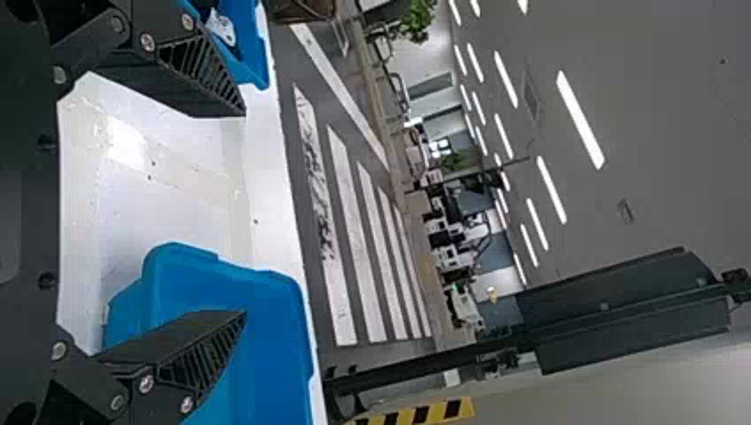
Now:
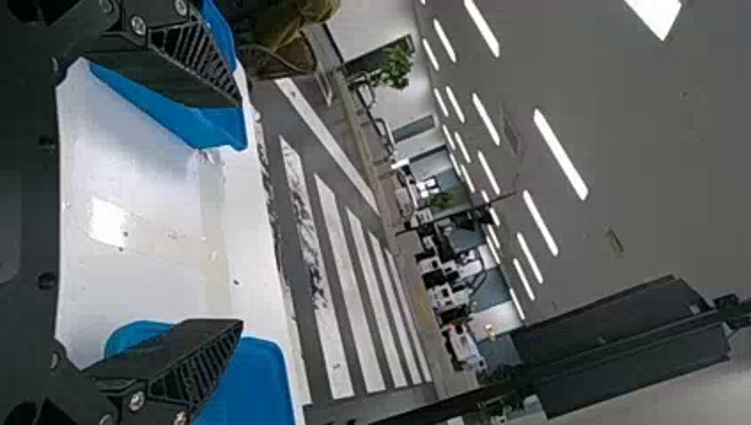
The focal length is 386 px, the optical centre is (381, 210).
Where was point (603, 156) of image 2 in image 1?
[624, 124]
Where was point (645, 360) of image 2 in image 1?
[646, 327]
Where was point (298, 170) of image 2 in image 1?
[311, 122]
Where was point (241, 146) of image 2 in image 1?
[264, 85]
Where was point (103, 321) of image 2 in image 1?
[137, 246]
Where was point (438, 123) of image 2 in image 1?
[455, 81]
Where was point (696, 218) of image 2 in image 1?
[715, 193]
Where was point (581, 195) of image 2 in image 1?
[597, 164]
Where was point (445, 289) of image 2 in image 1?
[450, 250]
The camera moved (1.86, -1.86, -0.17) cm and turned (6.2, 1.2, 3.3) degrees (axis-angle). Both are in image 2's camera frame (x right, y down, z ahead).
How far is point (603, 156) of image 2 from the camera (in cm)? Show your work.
Match in image 1: (624, 124)
Lens distortion: small
With the camera's turn undone = (624, 124) rotated by (-6.2, -1.2, -3.3) degrees = (604, 155)
Disparity in x = 604 - 603 = 1 px, too small to triangulate
Estimated depth ≈ 364.0 cm
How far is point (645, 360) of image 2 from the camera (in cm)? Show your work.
Match in image 1: (646, 327)
Lens distortion: small
With the camera's turn undone = (646, 327) rotated by (-6.2, -1.2, -3.3) degrees = (651, 356)
Disparity in x = 651 - 645 = 6 px, too small to triangulate
Estimated depth ≈ 144.7 cm
